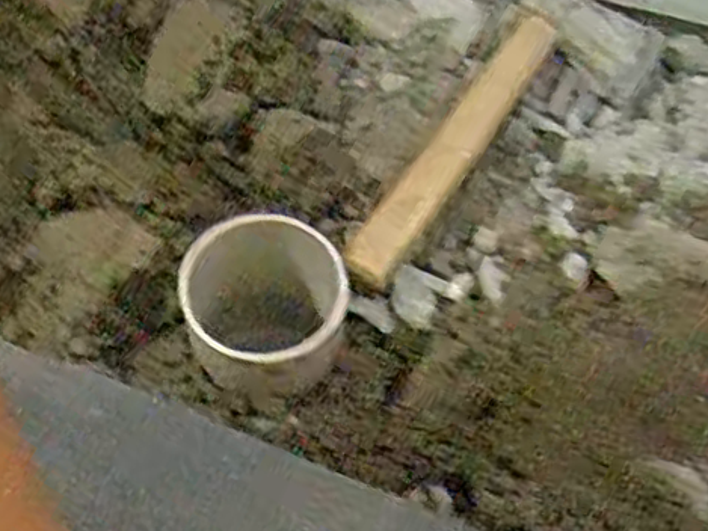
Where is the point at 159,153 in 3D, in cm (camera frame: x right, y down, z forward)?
(-12.6, -7.2, 58.6)

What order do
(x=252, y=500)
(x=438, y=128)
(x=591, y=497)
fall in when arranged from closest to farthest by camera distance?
1. (x=252, y=500)
2. (x=591, y=497)
3. (x=438, y=128)

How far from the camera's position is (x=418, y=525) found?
41.6 cm

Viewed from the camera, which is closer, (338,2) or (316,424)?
(316,424)

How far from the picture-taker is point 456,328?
0.560 metres

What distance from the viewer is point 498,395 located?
52.9 centimetres

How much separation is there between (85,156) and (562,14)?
333 mm

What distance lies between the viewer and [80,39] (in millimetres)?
593

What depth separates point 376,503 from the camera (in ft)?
1.378

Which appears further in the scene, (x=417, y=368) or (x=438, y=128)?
(x=438, y=128)

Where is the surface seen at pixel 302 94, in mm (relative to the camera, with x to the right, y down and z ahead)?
(-35, -114, 620)

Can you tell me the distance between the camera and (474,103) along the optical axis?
637 mm

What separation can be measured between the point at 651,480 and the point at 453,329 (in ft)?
0.451

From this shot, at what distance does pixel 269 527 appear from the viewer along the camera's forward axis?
0.417 metres

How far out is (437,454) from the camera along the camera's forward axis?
50.4 centimetres

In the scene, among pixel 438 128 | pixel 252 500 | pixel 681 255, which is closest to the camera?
pixel 252 500

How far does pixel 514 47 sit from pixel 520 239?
139mm

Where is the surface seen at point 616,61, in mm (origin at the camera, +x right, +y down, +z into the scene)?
(172, -134, 634)

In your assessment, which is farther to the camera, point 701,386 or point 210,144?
point 210,144

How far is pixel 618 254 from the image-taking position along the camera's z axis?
57.9cm

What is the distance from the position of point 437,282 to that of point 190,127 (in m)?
0.187

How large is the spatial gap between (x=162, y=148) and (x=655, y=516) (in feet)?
1.181

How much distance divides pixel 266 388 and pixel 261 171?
16.1cm
